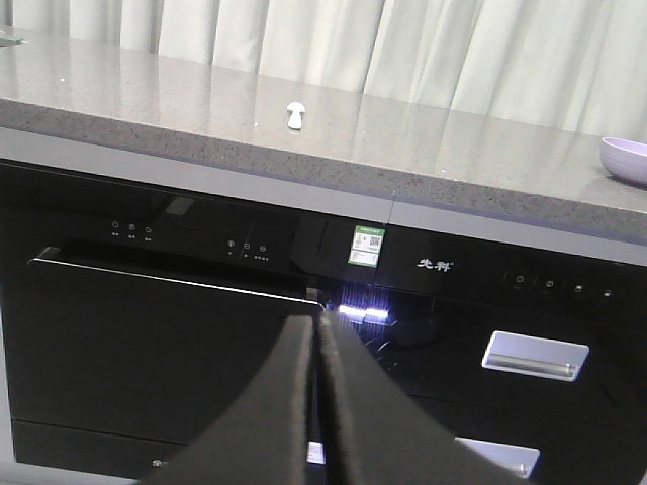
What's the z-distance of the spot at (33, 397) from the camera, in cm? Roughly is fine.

Approx. 89 cm

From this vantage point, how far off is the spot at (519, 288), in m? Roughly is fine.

Approx. 0.79 m

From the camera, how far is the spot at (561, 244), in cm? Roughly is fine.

Approx. 75 cm

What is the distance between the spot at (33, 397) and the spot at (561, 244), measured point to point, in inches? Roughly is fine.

Approx. 36 in

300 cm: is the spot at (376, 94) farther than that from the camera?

No

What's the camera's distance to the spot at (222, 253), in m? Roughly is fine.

Approx. 0.78 m

